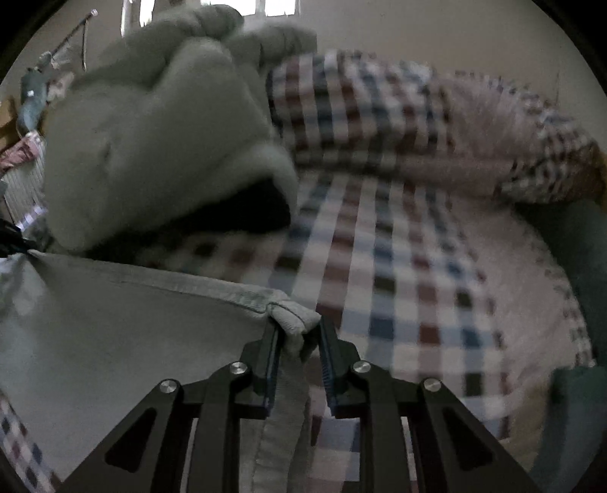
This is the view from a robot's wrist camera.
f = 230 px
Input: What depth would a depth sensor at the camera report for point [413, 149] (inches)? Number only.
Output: 12.2
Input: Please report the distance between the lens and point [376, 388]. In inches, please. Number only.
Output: 2.6
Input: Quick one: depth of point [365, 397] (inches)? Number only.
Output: 2.6
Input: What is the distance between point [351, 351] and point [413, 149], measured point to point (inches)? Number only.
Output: 13.8
